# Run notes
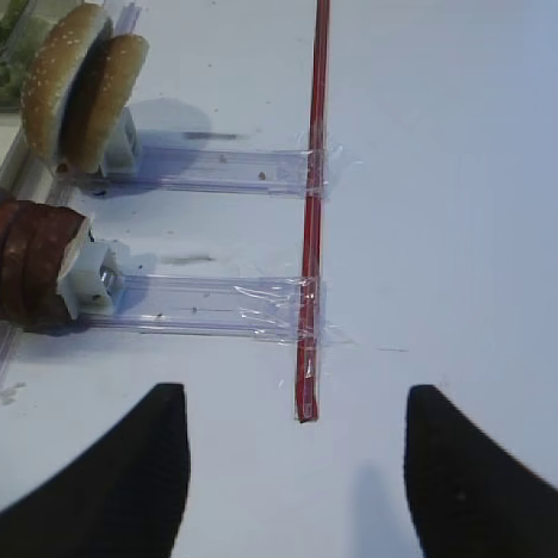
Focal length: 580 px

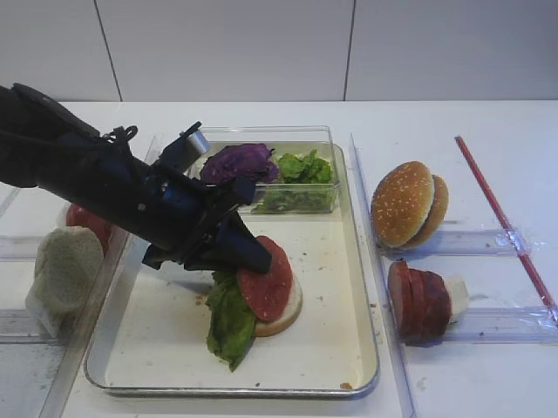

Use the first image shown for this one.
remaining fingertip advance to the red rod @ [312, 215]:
9.7 inches
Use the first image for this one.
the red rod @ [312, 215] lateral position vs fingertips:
Right by 0.4 inches
